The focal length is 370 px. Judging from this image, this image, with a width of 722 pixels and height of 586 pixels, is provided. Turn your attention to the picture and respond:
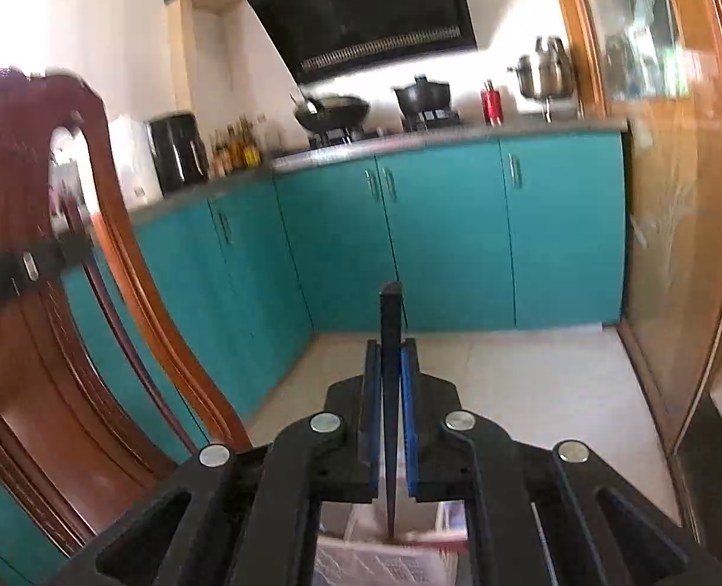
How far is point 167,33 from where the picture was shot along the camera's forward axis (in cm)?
120.2

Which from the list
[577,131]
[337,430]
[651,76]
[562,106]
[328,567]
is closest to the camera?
[337,430]

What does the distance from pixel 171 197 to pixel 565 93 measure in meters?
1.45

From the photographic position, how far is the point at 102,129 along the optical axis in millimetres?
309

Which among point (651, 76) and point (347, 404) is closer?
point (347, 404)

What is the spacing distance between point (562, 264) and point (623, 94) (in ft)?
2.06

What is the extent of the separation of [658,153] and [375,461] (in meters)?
1.05

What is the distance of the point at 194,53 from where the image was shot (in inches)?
51.61

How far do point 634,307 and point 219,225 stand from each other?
4.558ft

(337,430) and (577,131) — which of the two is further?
(577,131)

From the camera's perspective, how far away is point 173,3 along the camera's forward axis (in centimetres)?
114.1

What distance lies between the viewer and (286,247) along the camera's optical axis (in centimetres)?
139.7

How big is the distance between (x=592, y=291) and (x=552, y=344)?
244 millimetres

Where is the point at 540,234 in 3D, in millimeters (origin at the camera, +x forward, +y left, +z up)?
(1083, -586, 185)

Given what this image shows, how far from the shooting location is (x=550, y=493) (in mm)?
62

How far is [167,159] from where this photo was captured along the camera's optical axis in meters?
1.07

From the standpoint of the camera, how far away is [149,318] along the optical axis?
0.36m

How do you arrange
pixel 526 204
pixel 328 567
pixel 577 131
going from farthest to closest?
pixel 526 204 > pixel 577 131 > pixel 328 567

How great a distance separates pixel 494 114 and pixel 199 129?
4.375 feet

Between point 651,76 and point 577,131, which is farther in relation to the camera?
point 577,131

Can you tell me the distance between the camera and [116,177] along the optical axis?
0.33 metres

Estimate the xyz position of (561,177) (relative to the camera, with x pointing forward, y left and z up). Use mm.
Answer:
(974, -625, 355)

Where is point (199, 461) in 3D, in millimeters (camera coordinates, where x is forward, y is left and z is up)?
(70, 37, -38)
